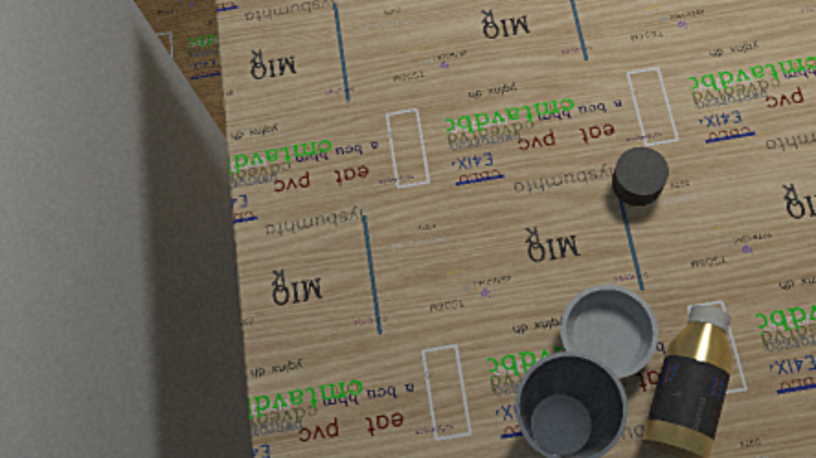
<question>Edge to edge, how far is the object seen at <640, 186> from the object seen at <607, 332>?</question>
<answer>7.9 cm</answer>
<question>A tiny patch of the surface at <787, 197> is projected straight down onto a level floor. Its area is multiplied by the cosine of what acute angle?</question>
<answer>0 deg</answer>
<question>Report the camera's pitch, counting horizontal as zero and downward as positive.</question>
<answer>69 deg</answer>
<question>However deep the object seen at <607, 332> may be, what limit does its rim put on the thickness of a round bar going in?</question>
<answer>6.6 cm</answer>
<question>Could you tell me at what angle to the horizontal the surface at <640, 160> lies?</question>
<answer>0 deg</answer>
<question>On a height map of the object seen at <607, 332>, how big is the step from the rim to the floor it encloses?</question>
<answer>1.9 cm</answer>
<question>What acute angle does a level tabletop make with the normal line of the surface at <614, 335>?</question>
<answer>90 deg</answer>
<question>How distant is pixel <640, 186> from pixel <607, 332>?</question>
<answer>12.1 cm</answer>
